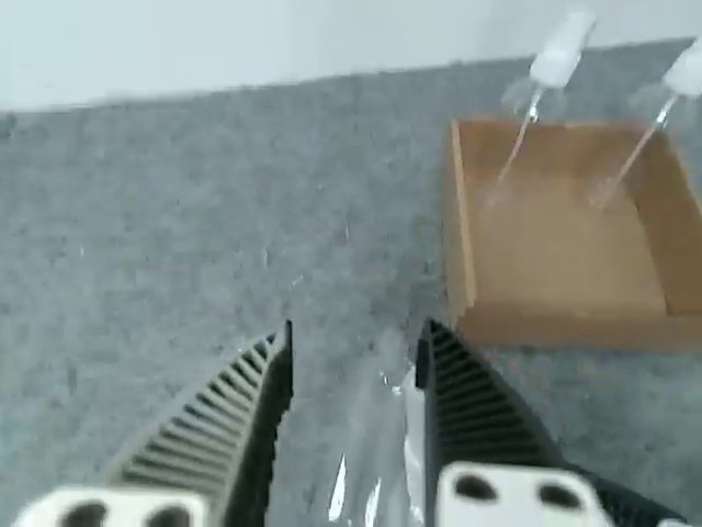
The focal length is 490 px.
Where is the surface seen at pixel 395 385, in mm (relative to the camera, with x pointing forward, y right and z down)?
(329, 31, 80)

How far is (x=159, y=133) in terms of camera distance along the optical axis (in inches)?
18.78

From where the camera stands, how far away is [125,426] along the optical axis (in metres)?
0.317

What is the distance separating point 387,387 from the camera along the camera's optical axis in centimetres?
32.8

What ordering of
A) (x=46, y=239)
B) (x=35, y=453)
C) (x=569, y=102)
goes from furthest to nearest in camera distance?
(x=569, y=102), (x=46, y=239), (x=35, y=453)

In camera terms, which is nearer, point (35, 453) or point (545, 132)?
point (35, 453)

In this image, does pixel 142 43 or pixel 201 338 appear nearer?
pixel 201 338

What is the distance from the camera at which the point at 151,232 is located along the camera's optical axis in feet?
1.329

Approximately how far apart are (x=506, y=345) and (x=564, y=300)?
70 millimetres

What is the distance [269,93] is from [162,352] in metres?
0.297

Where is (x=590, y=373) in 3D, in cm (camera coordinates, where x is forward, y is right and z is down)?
(33.6, 16.3, 7.3)

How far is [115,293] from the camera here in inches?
14.59

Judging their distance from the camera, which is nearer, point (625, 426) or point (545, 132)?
point (625, 426)

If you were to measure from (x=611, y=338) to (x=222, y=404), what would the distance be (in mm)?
308

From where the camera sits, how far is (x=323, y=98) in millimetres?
512

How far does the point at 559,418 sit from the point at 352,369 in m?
0.137

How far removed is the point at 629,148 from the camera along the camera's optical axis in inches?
16.14

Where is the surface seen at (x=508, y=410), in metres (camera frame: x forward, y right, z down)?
(0.093, 0.030, 0.027)

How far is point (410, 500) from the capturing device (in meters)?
0.289

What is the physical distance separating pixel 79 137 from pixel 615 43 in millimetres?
575

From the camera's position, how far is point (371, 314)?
14.24 inches

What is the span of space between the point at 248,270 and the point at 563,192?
11.07 inches

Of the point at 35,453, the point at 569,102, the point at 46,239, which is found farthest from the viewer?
the point at 569,102
